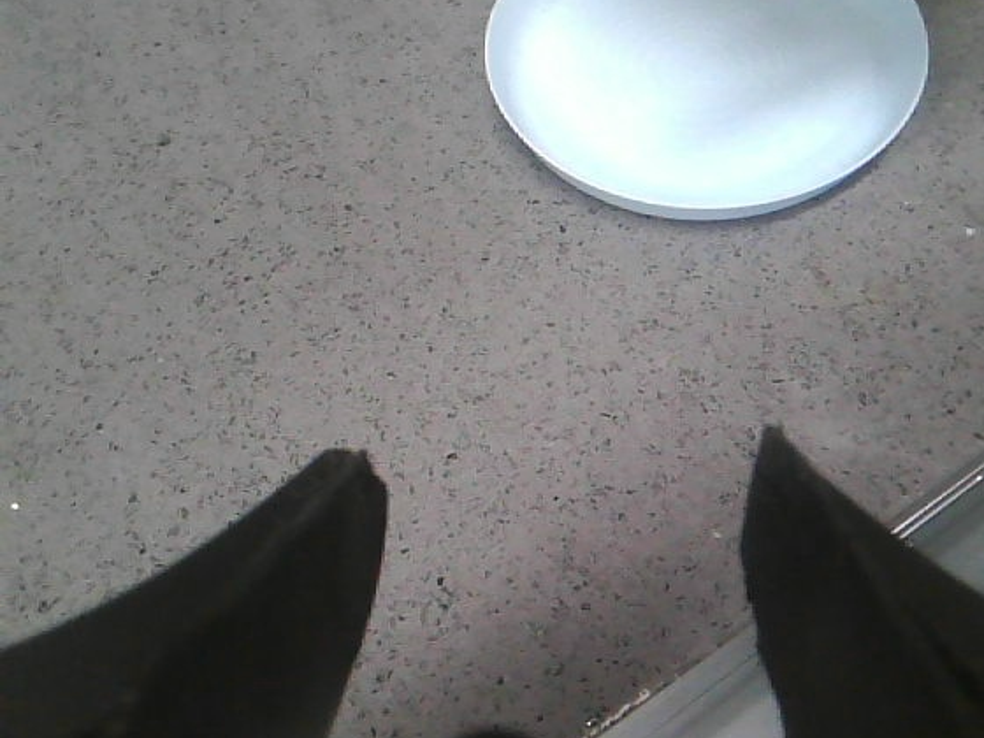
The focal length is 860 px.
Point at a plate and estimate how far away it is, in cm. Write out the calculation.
Position in the image: (693, 74)
Endpoints: (487, 76), (925, 76)
Apparent size = 925 - 487 = 438 px
Physical size: about 17.8 cm
Distance = focal length * physical size / apparent size = 860 * 17.8 / 438 = 34.9 cm
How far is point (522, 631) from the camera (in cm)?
26.5
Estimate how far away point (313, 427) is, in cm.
30.5
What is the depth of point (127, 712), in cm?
6.4
